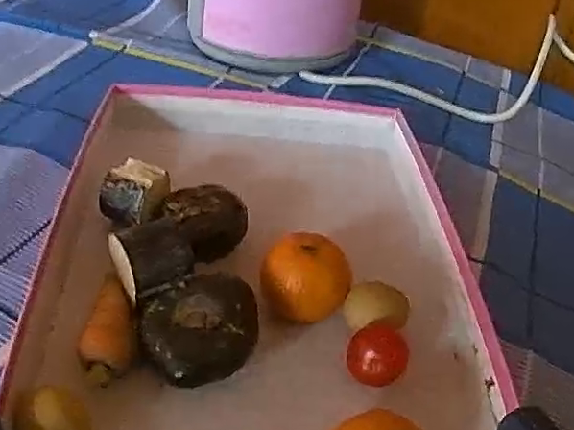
> With the gripper opened to 1 cm, will the red tomato fit between the fingers?
(A) Yes
(B) No
(B)
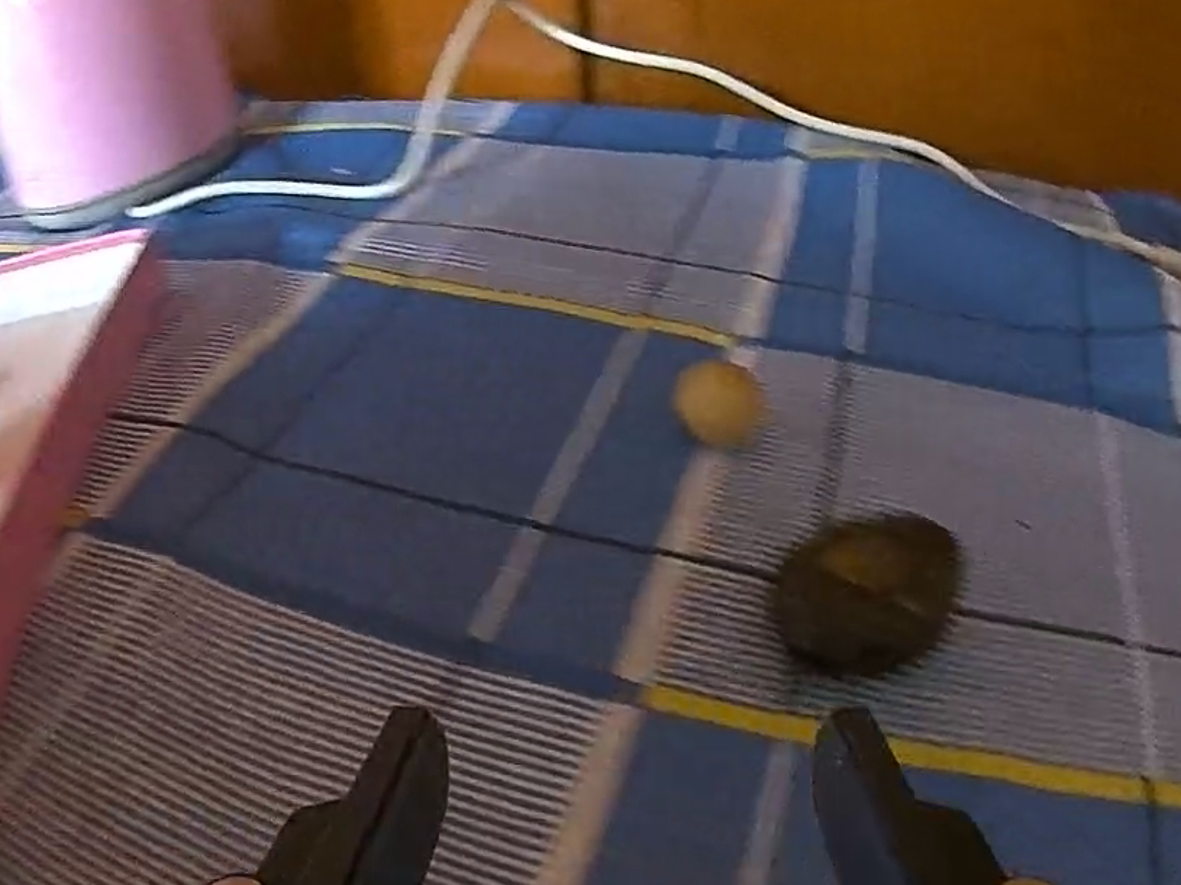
> With the gripper opened to 4 cm, will the small tan ball fit between the fingers?
(A) Yes
(B) No
(A)
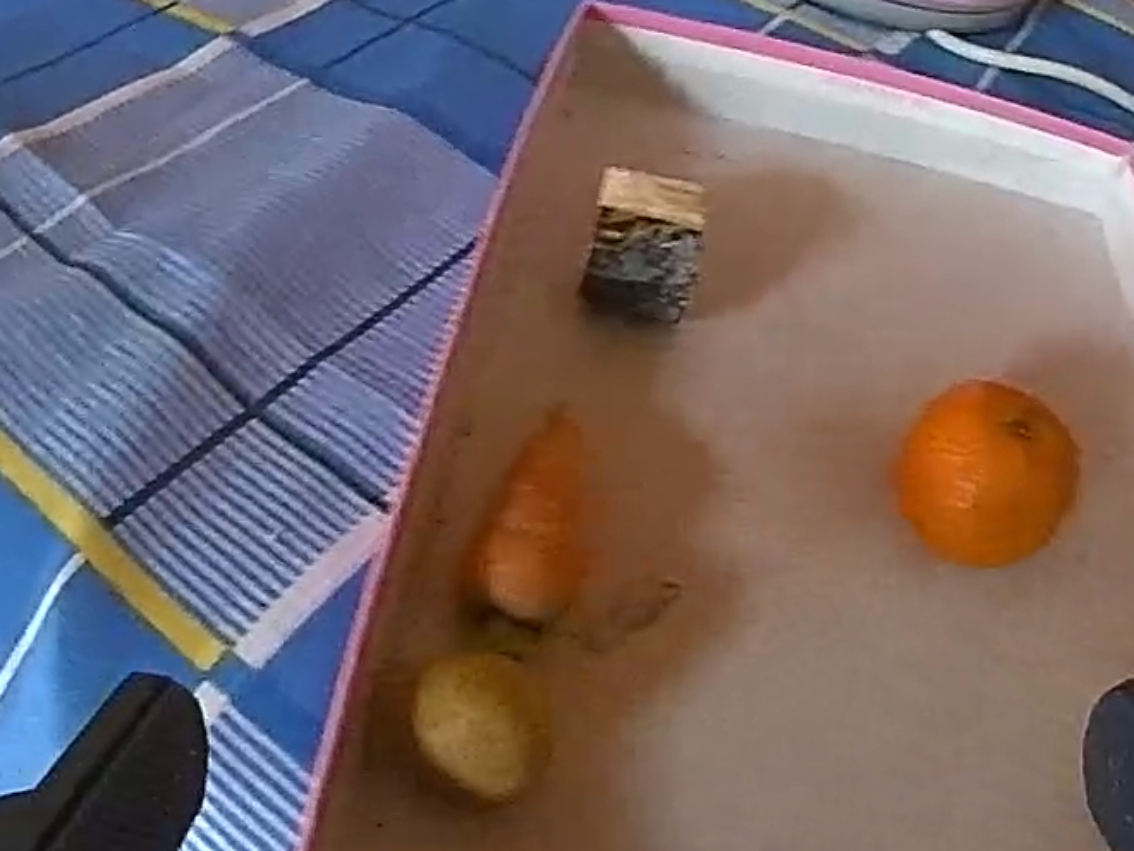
> With the gripper opened to 1.2 cm, will the dark foil-topped cube at <646, 222> fit between the fingers?
(A) No
(B) Yes
(A)
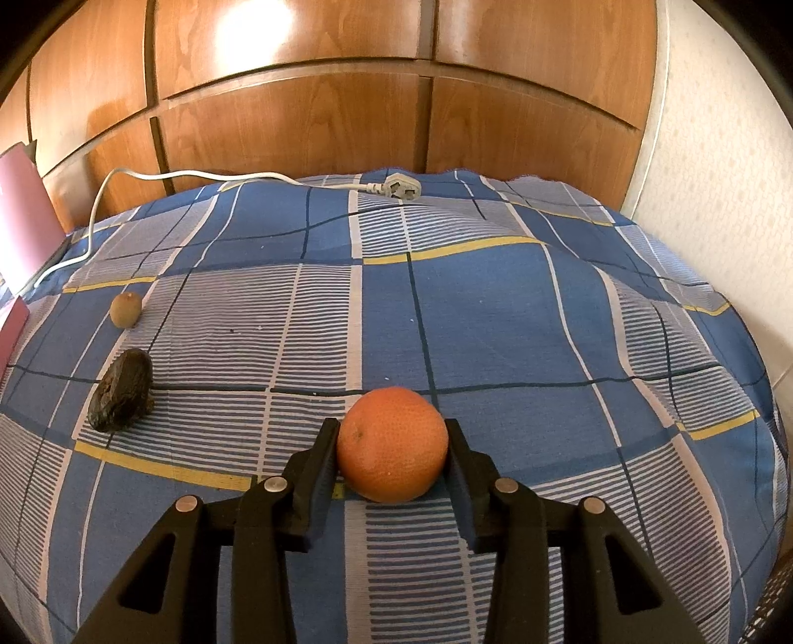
> With the gripper opened to 2.5 cm, will the orange at <392, 446> fit between the fingers?
(A) Yes
(B) No
(B)
